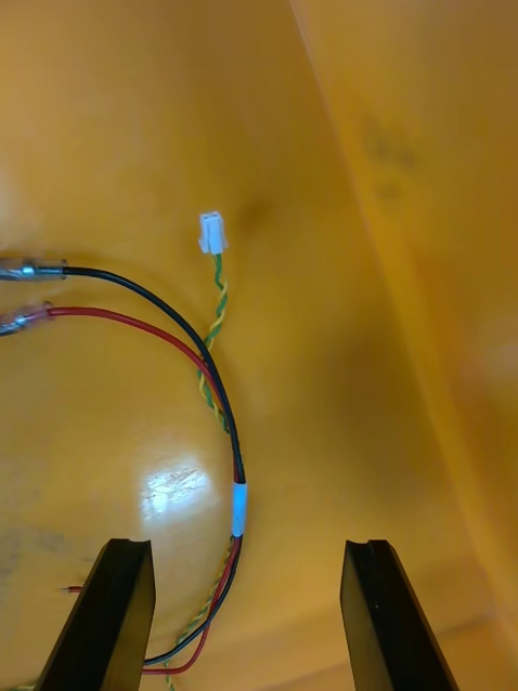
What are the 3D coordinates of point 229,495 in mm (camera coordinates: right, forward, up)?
(-10, 140, -49)

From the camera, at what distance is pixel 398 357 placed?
123mm

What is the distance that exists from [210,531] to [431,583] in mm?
94

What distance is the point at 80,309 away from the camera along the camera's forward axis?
0.108m

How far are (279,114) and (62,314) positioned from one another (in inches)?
2.79

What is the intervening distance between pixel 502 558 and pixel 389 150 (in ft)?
0.436

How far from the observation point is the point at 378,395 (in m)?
0.129

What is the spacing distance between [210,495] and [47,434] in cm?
5.4

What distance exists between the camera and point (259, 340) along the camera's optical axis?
0.385 ft

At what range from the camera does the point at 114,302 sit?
109 mm

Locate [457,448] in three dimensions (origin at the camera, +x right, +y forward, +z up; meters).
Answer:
(0.060, 0.130, -0.031)

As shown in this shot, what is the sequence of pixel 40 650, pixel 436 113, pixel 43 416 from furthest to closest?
1. pixel 40 650
2. pixel 43 416
3. pixel 436 113

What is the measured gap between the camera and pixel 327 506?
0.481 feet

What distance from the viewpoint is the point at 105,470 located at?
0.430 feet

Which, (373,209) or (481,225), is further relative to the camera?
(373,209)

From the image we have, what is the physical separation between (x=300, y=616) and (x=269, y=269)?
0.475 feet

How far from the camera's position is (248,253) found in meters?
0.107

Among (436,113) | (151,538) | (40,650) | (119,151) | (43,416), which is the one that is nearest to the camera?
(436,113)

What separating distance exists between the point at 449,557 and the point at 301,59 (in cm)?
17.3

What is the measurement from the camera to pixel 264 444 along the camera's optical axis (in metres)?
0.133

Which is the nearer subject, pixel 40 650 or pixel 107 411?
pixel 107 411

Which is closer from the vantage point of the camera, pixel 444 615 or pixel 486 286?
pixel 486 286

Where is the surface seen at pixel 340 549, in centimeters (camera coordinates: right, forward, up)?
(3.0, 15.7, -7.5)
